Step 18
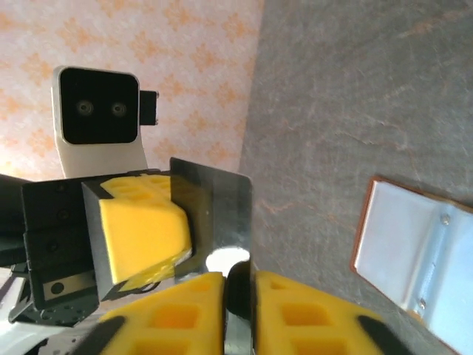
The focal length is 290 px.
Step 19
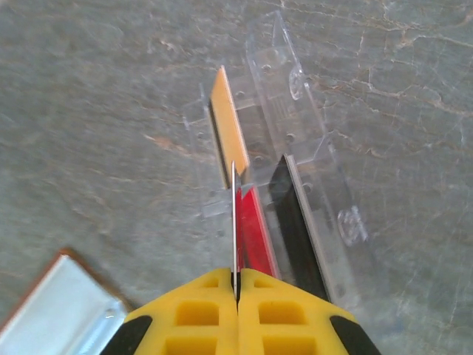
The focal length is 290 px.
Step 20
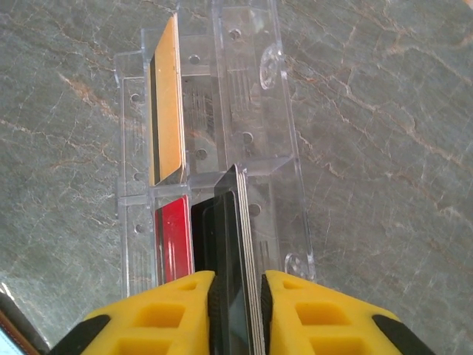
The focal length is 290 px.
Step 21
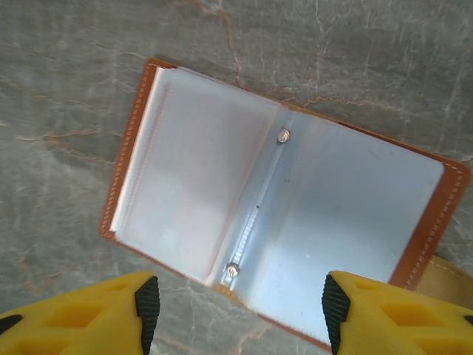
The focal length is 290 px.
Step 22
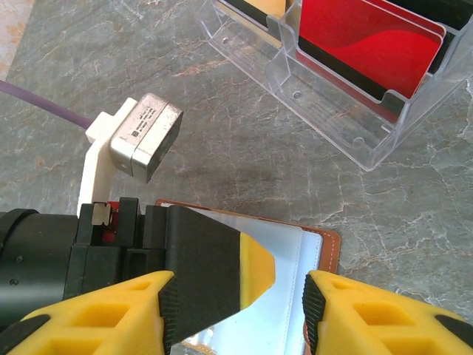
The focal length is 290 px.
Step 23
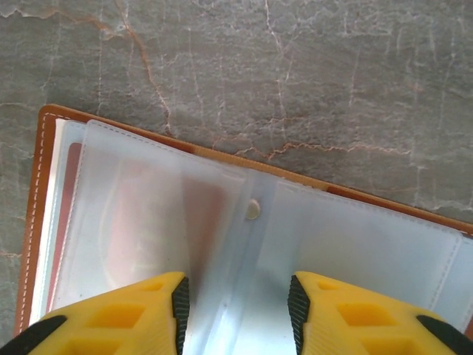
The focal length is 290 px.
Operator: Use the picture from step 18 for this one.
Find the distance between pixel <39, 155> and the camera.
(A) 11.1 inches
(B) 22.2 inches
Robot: (B) 22.2 inches
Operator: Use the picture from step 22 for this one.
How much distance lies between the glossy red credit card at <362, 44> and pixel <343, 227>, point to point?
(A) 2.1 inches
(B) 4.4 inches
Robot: (B) 4.4 inches
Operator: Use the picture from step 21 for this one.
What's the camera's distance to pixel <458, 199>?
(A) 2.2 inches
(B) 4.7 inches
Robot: (B) 4.7 inches
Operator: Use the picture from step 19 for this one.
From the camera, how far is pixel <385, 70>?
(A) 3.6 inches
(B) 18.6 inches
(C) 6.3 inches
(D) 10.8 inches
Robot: (D) 10.8 inches
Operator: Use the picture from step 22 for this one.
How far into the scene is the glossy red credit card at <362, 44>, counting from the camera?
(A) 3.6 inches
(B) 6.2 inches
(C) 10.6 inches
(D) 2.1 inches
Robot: (B) 6.2 inches
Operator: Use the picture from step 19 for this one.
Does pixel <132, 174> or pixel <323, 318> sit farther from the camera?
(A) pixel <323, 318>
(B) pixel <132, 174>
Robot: (B) pixel <132, 174>
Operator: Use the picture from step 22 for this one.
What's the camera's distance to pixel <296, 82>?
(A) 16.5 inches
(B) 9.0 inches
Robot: (B) 9.0 inches
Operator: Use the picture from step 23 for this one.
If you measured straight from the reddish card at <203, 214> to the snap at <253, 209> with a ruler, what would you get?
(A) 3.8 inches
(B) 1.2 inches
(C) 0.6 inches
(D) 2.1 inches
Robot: (C) 0.6 inches
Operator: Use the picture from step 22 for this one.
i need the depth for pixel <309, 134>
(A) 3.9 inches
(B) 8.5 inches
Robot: (B) 8.5 inches
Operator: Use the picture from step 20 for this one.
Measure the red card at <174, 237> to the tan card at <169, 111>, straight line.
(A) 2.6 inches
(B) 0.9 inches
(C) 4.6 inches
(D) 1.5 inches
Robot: (A) 2.6 inches
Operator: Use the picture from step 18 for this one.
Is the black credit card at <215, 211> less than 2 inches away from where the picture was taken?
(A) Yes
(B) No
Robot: (B) No
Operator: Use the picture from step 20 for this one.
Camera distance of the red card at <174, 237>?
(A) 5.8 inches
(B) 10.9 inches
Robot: (A) 5.8 inches
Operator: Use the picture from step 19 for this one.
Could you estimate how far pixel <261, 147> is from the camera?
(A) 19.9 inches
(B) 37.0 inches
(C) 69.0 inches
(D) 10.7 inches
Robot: (D) 10.7 inches
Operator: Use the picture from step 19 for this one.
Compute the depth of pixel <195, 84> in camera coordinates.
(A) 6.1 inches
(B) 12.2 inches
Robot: (B) 12.2 inches
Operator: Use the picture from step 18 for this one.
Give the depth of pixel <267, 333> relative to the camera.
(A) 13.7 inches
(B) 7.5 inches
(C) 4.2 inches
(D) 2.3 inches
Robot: (D) 2.3 inches
